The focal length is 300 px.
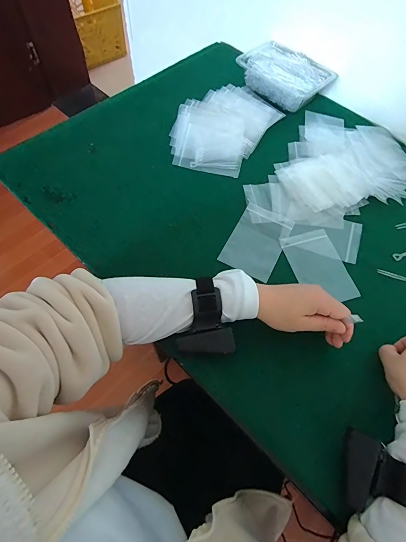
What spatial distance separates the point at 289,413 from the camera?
38.1cm

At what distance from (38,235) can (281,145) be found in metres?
1.16

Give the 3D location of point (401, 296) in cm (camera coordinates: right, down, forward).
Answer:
(29.2, 3.7, 44.4)

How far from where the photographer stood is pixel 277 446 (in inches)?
14.38

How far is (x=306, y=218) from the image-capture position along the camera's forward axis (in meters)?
0.50

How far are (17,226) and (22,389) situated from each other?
126.4 cm

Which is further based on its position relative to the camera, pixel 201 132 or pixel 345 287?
pixel 201 132

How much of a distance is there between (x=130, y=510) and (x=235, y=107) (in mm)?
628

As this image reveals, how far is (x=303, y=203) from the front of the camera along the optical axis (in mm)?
500

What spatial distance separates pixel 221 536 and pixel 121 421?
160 mm

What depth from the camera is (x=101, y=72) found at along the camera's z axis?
1942mm

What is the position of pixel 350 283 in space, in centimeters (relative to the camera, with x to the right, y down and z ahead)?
(22.0, 1.9, 45.0)

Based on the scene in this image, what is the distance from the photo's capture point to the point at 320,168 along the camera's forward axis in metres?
0.52

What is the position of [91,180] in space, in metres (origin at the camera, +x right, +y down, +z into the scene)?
(-0.194, -0.158, 0.526)

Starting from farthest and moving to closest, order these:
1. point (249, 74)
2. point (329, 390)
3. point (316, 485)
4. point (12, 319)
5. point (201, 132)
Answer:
point (249, 74), point (201, 132), point (329, 390), point (316, 485), point (12, 319)

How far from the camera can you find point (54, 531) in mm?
185

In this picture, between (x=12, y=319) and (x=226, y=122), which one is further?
(x=226, y=122)

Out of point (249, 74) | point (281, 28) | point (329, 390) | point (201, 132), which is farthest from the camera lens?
point (281, 28)

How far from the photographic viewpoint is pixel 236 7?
85.0 centimetres

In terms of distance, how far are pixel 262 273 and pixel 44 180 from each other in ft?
1.26

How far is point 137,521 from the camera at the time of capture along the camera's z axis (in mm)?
293

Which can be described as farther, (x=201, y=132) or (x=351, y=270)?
(x=201, y=132)

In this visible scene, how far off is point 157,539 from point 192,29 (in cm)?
116.9
